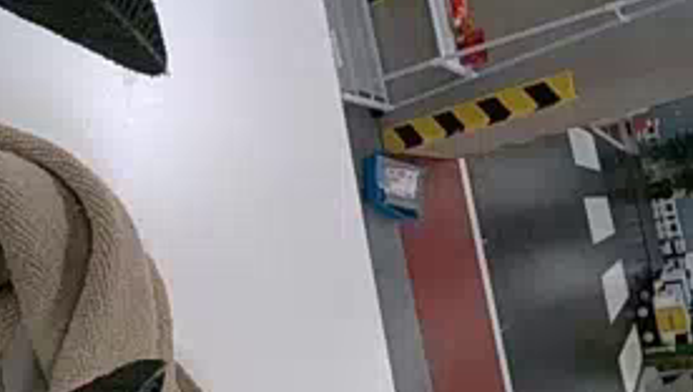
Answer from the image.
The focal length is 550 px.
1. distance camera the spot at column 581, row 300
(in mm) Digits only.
4934
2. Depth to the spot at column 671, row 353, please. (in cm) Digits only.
740.8
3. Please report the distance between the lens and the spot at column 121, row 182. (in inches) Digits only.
13.3
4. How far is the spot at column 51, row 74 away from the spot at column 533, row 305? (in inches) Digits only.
147.4
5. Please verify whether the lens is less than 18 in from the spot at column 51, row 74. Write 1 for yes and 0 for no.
1
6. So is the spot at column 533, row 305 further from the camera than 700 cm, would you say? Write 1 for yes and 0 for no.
0
